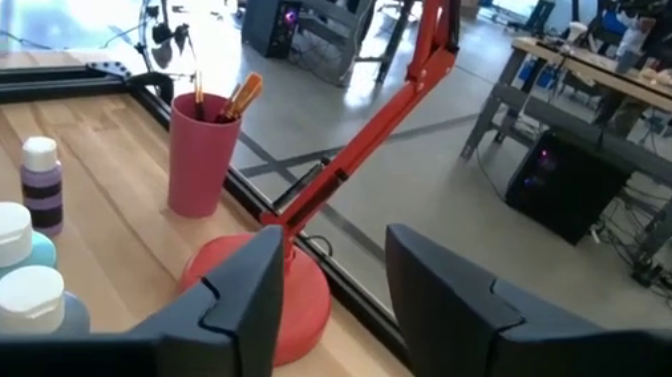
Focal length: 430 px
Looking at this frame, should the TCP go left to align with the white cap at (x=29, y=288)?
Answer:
Yes.
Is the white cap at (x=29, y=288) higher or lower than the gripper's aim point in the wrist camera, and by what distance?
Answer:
5.9 cm down.
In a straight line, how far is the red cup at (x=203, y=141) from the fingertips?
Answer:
36.0 cm.
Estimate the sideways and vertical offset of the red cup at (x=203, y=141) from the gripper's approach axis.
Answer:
11.4 cm left and 7.2 cm down.
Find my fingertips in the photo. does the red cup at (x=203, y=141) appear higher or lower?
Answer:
Higher.
